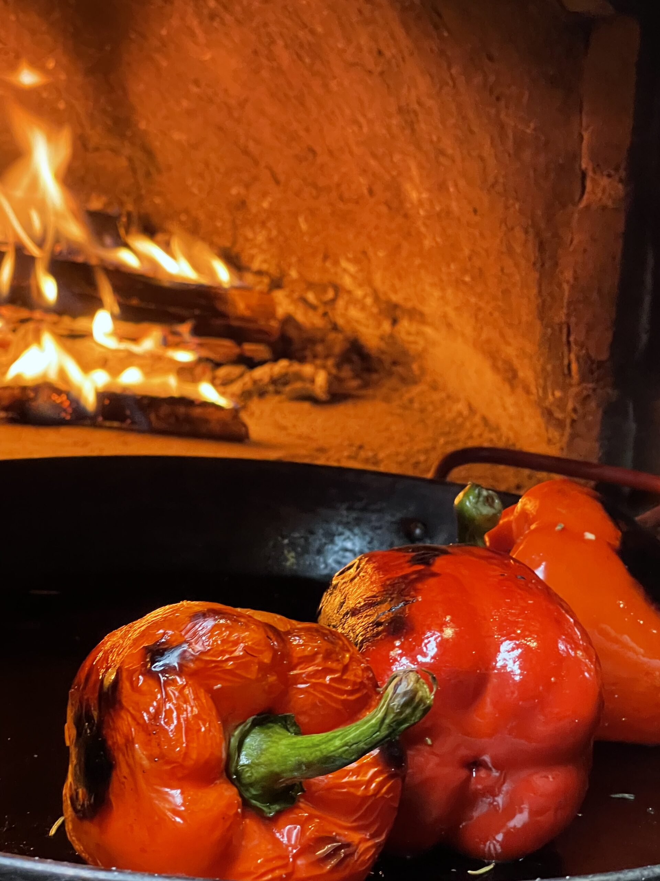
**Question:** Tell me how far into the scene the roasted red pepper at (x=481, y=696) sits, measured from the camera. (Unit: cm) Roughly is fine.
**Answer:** 35

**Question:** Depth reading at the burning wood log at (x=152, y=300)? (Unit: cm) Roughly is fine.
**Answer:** 95

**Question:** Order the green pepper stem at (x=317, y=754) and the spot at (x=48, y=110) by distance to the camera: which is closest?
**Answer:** green pepper stem at (x=317, y=754)

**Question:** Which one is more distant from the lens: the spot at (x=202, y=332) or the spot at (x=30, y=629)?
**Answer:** spot at (x=202, y=332)

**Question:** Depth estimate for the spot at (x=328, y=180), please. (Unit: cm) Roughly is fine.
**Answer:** 85

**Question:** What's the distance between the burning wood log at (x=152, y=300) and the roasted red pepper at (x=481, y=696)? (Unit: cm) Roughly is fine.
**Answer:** 65

